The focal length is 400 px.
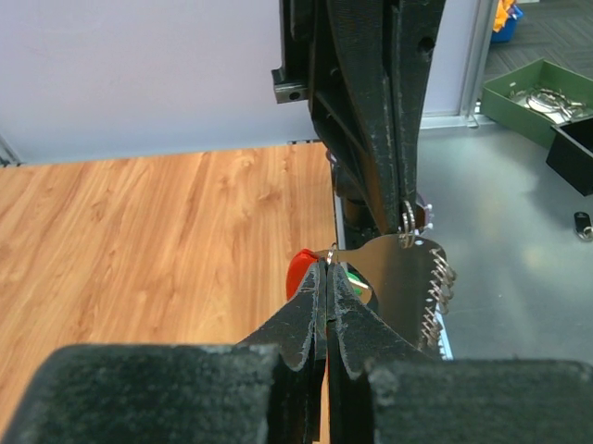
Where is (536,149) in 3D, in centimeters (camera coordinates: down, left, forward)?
(-14.1, -46.5, 73.6)

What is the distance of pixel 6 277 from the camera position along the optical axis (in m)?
0.670

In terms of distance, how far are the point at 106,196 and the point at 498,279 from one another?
2.301 feet

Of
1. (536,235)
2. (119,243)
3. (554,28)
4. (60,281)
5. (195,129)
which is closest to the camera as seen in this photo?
(536,235)

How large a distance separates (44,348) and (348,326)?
0.617 m

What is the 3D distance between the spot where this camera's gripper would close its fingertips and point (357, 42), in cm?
8.9

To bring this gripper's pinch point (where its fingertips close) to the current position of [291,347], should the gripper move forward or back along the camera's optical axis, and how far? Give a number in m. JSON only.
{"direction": "back", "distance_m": 0.072}

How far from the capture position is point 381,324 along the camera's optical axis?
0.090 metres

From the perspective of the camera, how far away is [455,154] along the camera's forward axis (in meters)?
0.754

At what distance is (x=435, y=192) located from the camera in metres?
0.686

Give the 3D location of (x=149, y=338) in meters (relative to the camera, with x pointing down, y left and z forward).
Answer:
(0.158, 0.198, 0.559)

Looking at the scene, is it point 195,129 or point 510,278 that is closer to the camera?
point 510,278

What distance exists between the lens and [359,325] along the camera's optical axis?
0.090 metres

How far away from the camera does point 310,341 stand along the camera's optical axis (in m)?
0.081

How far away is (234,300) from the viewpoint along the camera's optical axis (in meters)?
0.586

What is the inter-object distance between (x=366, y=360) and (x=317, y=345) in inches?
0.65

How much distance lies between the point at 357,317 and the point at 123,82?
860 mm

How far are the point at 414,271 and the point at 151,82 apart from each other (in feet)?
2.554

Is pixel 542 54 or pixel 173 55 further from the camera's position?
pixel 542 54

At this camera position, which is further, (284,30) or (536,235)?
(536,235)

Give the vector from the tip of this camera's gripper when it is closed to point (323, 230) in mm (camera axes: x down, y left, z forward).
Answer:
(-4, -35, 510)

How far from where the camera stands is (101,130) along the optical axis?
2.958ft

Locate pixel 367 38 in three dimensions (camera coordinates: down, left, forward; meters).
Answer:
(-0.071, -0.028, 0.153)

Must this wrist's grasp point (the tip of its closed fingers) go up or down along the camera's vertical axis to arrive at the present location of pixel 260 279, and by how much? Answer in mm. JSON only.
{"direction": "down", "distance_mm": 68}

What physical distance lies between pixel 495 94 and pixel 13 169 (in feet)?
3.307

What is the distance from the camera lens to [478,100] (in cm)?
82.4

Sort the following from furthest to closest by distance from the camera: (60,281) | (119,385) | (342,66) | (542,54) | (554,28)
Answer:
(554,28) → (542,54) → (60,281) → (342,66) → (119,385)
